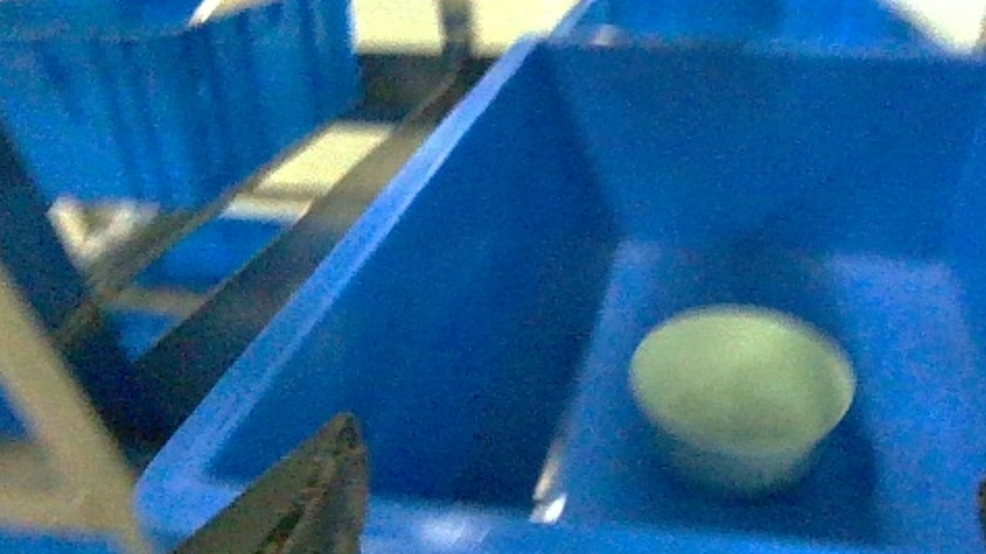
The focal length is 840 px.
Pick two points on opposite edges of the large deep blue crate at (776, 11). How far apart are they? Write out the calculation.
Real size ≈ 32.9 cm
Endpoints: (576, 7), (906, 15)
Size in pixels = √((906 − 576)² + (15 − 7)²) = 330 px
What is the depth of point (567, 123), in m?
0.646
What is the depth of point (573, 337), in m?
0.578
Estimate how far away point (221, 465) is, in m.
0.234
